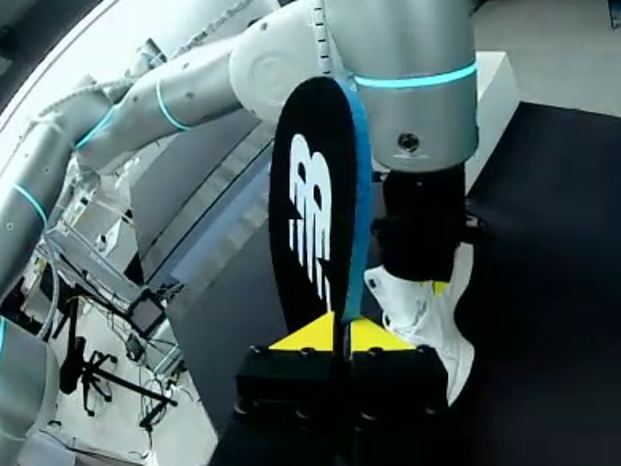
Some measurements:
Query: Am I right that the surface at (x=463, y=140) is closer to the camera than the surface at (x=504, y=369), or not? (yes/no)
Result: Yes
Query: How far back from the lens is the surface at (x=175, y=13)? Reply in plain English.
Result: Roughly 11.6 ft.
Query: how far is the surface at (x=175, y=13) from the surface at (x=504, y=369) in real life
Reply in plain English.
Result: The distance is about 16.0 ft.
Query: checking depth order, the surface at (x=156, y=229) or the surface at (x=189, y=149) nearer the camera? Reply in plain English.
Result: I'd say the surface at (x=156, y=229).
